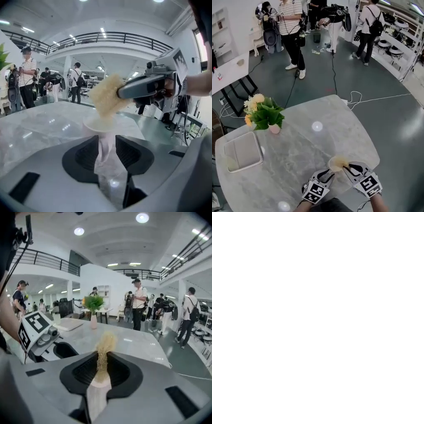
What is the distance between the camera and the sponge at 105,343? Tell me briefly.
0.10 m from the camera.
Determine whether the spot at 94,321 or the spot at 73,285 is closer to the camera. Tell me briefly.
I'd say the spot at 94,321.
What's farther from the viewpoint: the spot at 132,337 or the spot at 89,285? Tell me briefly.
the spot at 89,285
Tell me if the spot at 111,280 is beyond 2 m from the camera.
Yes
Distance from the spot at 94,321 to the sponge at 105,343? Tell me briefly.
Roughly 0.45 m in a straight line.
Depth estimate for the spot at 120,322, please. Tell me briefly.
Its depth is about 3.01 m.
